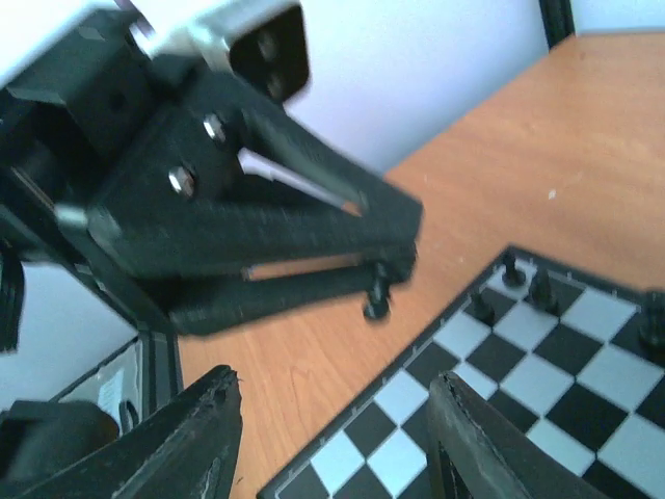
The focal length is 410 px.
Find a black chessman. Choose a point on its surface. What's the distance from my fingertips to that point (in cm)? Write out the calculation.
Where the fingertips would meet: at (338, 386), depth ≈ 9.6 cm
Black chessman: at (513, 278), depth ≈ 30.9 cm
Forward = object depth − fingertip depth = 30.9 − 9.6 = 21.3 cm
Right of the fingertips ≈ 13.7 cm
Down from the fingertips ≈ -0.9 cm
Distance = √(forward² + right² + down²) = √(21.3² + 13.7² + (-0.9)²) = 25.3 cm
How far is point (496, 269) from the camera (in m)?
0.333
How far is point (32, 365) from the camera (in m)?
0.556
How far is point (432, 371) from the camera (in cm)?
29.4
